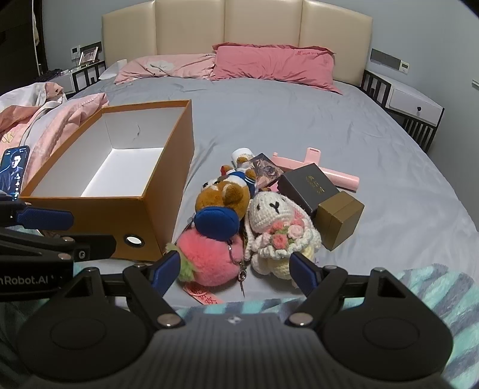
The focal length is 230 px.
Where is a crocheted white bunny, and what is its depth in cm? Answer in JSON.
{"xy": [278, 227], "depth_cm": 26.1}
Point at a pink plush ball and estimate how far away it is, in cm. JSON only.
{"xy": [208, 254], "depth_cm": 25.0}
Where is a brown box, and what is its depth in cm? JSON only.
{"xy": [338, 214], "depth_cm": 27.9}
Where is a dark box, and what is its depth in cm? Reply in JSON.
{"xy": [307, 185], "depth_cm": 33.7}
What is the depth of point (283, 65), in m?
1.048
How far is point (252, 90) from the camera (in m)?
0.872
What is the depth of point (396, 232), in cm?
33.2
